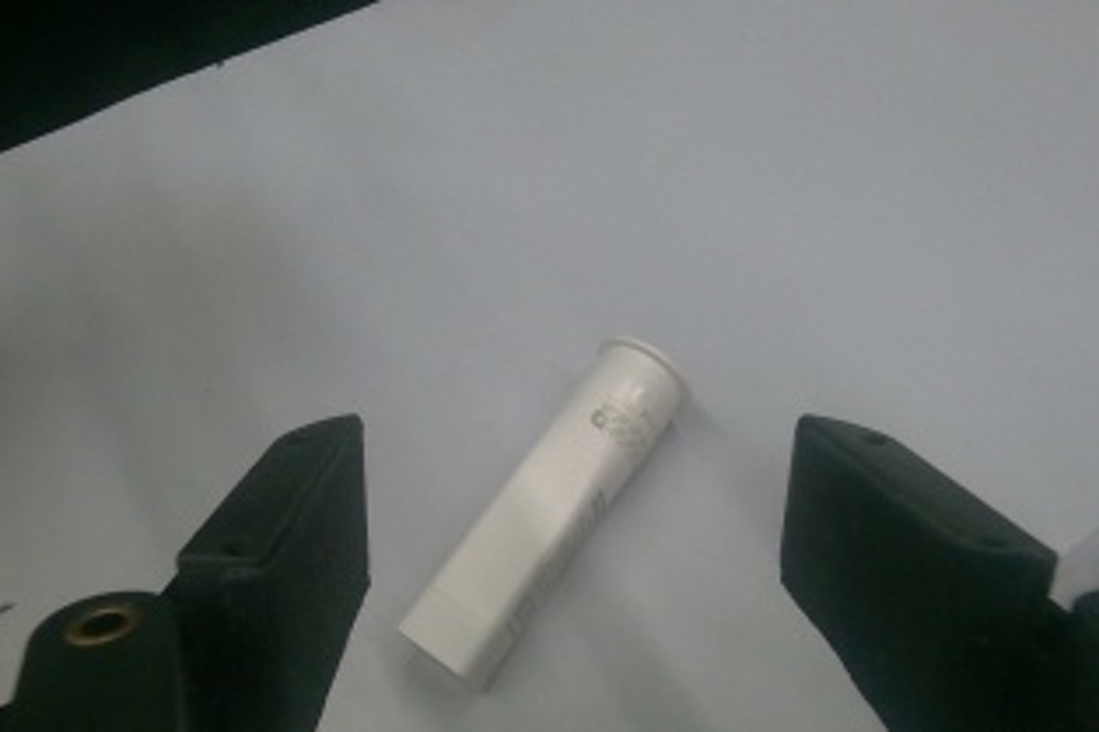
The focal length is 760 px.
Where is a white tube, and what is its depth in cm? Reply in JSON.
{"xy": [463, 621], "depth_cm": 16.2}
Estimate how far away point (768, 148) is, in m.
0.252
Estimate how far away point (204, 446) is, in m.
0.218
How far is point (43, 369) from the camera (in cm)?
24.2
